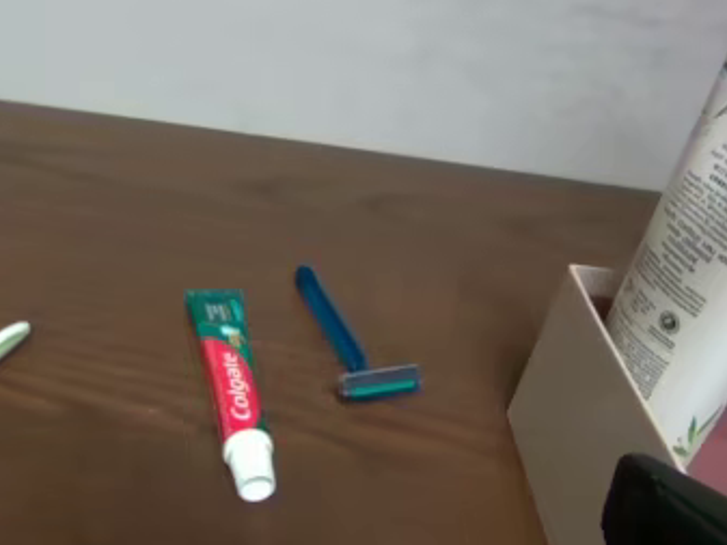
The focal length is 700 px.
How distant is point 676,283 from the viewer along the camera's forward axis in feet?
0.876

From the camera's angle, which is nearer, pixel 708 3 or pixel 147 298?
pixel 147 298

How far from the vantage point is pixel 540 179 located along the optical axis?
25.04 inches

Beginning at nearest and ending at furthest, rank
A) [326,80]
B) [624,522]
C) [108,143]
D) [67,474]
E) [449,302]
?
[624,522]
[67,474]
[449,302]
[108,143]
[326,80]

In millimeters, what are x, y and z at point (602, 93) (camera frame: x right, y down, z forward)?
(192, -147, 602)

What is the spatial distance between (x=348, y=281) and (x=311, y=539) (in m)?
0.192

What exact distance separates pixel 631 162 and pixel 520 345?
289 millimetres

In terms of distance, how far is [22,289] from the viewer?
37.8cm

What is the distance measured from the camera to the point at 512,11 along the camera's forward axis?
1.838 feet

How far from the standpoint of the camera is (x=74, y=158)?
51.7cm

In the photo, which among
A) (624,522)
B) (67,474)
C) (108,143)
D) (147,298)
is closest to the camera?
(624,522)

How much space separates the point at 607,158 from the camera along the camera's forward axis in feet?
2.084

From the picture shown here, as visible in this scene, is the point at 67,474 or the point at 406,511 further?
the point at 406,511

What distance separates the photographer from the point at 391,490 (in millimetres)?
317

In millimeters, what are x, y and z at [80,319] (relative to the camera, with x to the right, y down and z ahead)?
(-155, 26, 367)

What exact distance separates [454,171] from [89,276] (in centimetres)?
33.6

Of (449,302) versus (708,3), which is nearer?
(449,302)

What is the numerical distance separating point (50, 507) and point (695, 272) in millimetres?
258

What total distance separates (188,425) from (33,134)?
343 mm

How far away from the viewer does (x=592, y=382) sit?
29.3 centimetres

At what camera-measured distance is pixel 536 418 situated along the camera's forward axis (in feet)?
1.092

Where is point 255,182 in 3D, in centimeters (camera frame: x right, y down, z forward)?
(-8.5, -7.1, 53.9)

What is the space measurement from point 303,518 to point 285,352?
10.5 cm
